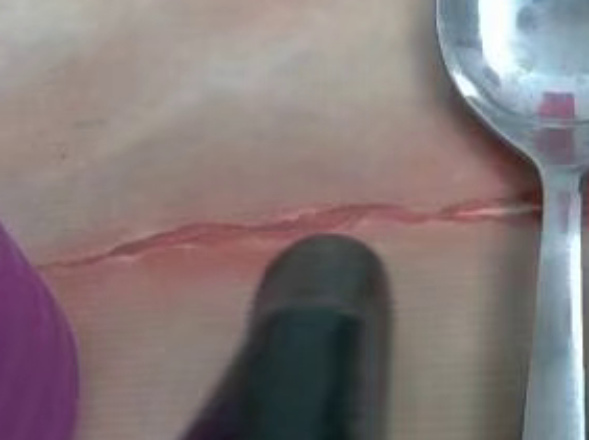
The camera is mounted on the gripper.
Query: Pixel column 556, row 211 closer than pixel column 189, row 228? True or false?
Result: true
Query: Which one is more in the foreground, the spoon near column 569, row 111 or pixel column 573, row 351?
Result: In this photo, of the spoon near column 569, row 111 and pixel column 573, row 351, the one closer to the camera is pixel column 573, row 351.
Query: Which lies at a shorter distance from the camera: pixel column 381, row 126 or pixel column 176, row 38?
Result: Between pixel column 381, row 126 and pixel column 176, row 38, the one closer to the camera is pixel column 381, row 126.
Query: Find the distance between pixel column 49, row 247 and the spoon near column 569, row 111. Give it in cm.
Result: The Euclidean distance from pixel column 49, row 247 to the spoon near column 569, row 111 measures 8.0 centimetres.
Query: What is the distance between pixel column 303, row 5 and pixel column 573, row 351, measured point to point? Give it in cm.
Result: Measured in 3D, the distance from pixel column 303, row 5 to pixel column 573, row 351 is 8.3 centimetres.
